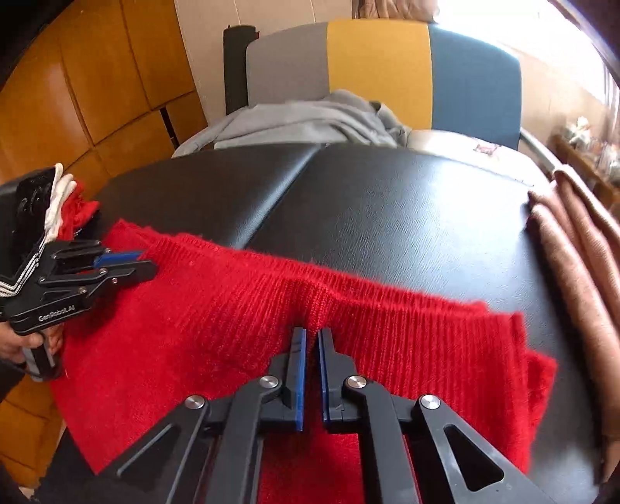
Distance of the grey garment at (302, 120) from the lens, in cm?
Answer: 60.9 cm
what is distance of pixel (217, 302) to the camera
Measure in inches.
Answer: 5.3 in
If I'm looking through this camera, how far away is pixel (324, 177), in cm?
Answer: 30.6 cm
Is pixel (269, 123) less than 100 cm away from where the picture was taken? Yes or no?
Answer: Yes
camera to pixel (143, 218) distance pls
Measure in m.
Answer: 0.327 m
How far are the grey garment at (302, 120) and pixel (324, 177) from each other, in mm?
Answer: 443 mm
